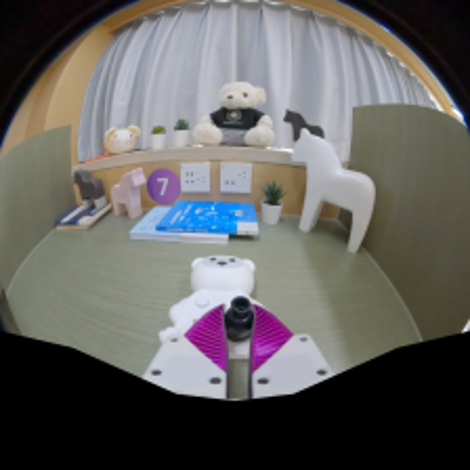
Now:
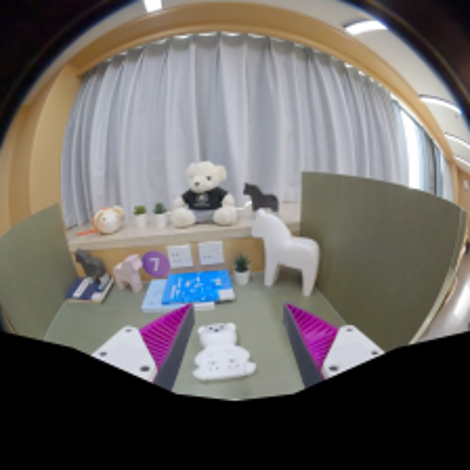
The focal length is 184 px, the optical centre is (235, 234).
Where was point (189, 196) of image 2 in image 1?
[219, 114]
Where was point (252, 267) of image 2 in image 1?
[285, 206]
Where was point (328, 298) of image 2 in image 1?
[378, 261]
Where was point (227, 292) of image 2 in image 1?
[249, 225]
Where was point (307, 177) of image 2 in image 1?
[359, 111]
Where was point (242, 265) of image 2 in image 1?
[274, 196]
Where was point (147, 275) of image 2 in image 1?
[151, 201]
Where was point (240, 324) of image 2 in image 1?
[260, 267]
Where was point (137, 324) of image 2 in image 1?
[117, 251]
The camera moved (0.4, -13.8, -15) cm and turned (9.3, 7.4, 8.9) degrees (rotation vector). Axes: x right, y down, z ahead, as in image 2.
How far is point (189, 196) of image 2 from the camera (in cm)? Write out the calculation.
Match in image 1: (219, 114)
Lens distortion: too large to triangulate
Depth by eye ≈ 69.1 cm
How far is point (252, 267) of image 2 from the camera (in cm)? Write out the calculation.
Match in image 1: (285, 206)
Lens distortion: small
Corrected for the turn = (285, 206) rotated by (-9.3, -7.4, -8.9) degrees = (257, 231)
Shift in y = 231 - 267 = -36 px
Pixels from centre = 231 - 234 = -3 px
Depth = (focal length · move down - pixels from centre · move ahead) / shift = (184 · (-13.8) - (-3) · (-15)) / (-36) = (-2539.2 - 45) / (-36) = -2584.2 / (-36) = 71.8 cm
